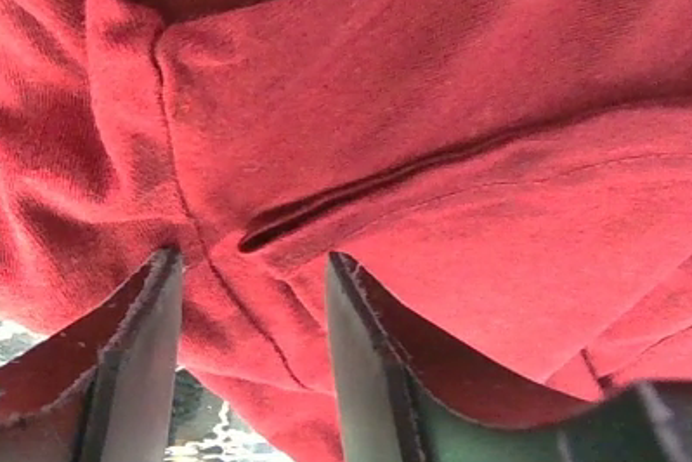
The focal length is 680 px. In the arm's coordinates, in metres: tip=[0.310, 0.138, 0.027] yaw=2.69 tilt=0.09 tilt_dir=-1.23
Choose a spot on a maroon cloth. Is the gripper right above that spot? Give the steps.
Maroon cloth: at (453, 16)
Spot straight below the gripper: (251, 252)
Error right in the picture ≈ 0.035 m
Error up in the picture ≈ 0.056 m
Picture right, in the arm's axes = (cos(yaw), sin(yaw)) = (cos(2.69), sin(2.69)) = (-0.900, 0.436)
Picture up, in the arm's axes = (-sin(yaw), cos(yaw)) = (-0.436, -0.900)
Move = error right * picture right + error up * picture up = 0.035 * (-0.900, 0.436) + 0.056 * (-0.436, -0.900) = (-0.056, -0.035) m
Goal = tip + move = (0.310, 0.138) + (-0.056, -0.035) = (0.254, 0.103) m
Distance to move = sqrt((-0.056)^2 + (-0.035)^2) = 0.066 m
Lined up (within 0.02 m)? 0.066 >= 0.02, so no
